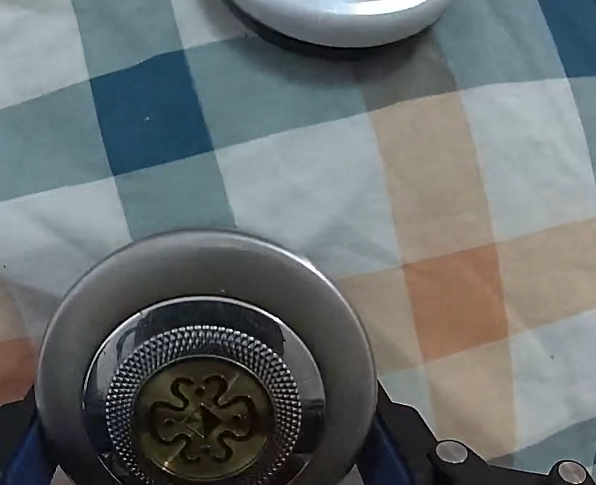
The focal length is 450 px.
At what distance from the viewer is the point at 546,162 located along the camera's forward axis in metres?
0.127

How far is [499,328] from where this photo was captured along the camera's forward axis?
0.135m

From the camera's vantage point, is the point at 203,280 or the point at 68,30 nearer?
the point at 203,280

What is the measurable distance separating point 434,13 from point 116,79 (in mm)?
92

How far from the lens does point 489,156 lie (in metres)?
0.126

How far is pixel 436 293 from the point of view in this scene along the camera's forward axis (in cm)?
13.2

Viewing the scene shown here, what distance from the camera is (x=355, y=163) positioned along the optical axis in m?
0.125

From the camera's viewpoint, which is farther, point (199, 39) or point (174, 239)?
point (199, 39)

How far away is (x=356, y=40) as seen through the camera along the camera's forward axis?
0.108 meters

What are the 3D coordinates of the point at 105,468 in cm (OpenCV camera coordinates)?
(-3.6, 4.5, 7.5)

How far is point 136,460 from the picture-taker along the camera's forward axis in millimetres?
75

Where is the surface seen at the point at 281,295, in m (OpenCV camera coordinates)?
(-0.003, 0.010, 0.083)

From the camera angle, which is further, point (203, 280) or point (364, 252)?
point (364, 252)

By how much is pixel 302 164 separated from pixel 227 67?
0.114 ft

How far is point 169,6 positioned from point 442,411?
0.504 feet

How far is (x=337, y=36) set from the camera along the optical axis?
10.7 centimetres

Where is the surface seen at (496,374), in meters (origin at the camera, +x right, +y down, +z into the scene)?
(0.069, 0.043, 0.138)

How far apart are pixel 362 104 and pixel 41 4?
104mm

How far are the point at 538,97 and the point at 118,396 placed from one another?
0.462 feet

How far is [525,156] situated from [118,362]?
126mm

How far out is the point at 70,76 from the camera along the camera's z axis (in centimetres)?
11.5
